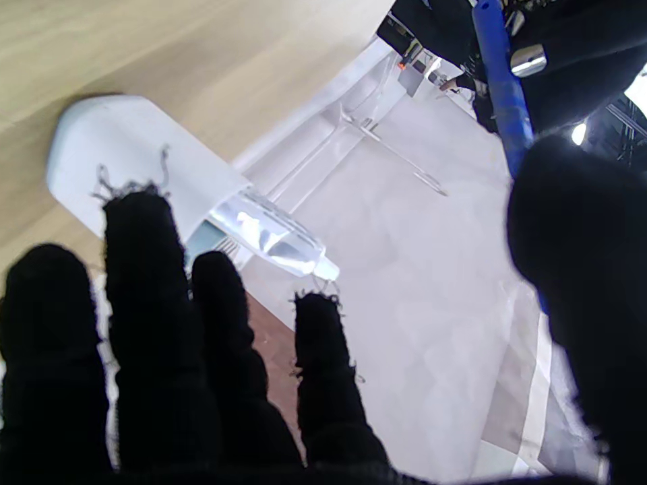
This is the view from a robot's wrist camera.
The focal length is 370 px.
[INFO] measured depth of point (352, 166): 82 centimeters
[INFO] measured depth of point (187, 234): 22 centimeters
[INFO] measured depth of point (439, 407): 67 centimeters
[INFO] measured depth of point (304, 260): 29 centimeters
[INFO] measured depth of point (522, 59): 22 centimeters
